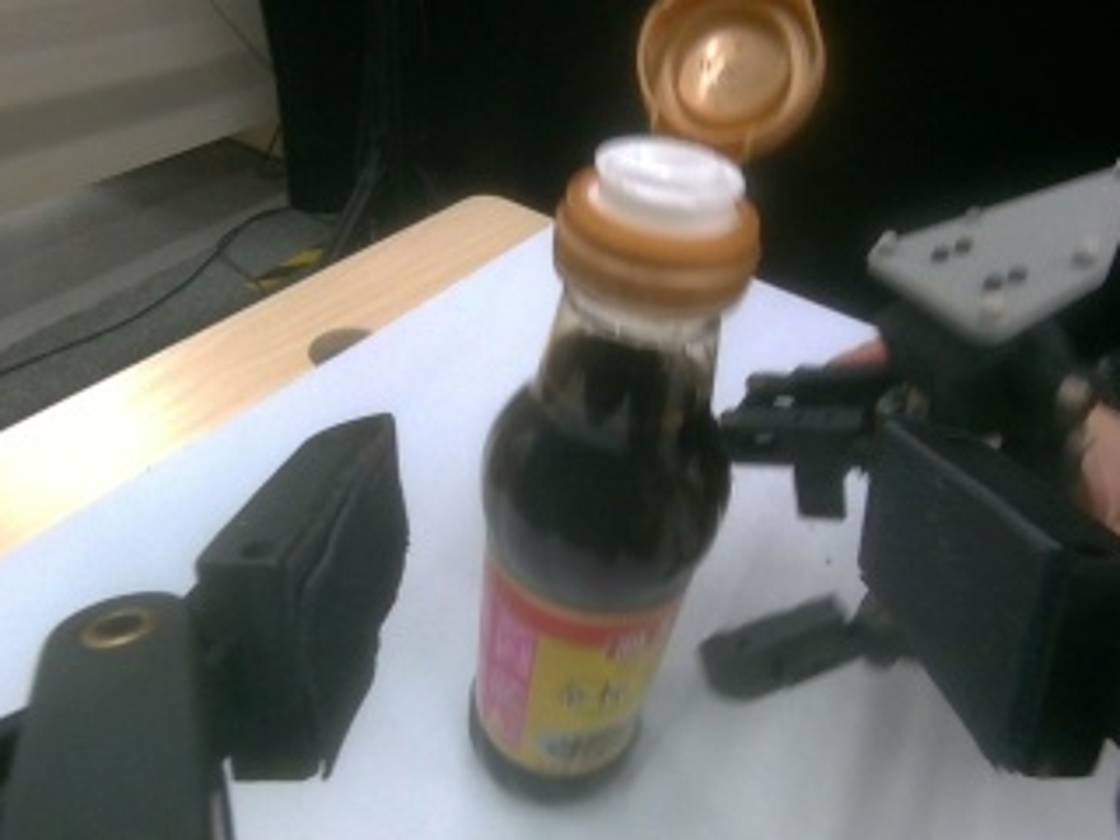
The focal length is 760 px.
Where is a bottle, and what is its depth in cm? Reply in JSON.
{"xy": [603, 456], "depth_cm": 17.2}
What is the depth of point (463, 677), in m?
0.320
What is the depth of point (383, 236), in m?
1.591
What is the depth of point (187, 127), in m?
1.617
